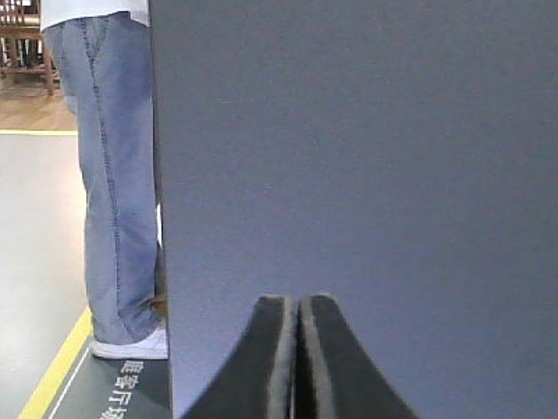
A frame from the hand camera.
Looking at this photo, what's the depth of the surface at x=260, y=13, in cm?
Looks like 48 cm.

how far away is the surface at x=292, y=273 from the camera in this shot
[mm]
Depth: 557 mm.

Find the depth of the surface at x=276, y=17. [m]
About 0.48 m from the camera.

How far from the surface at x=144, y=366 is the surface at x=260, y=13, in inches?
About 56 in.

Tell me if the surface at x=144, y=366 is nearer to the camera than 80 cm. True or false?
false

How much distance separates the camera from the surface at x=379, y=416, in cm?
It's 8 cm away.

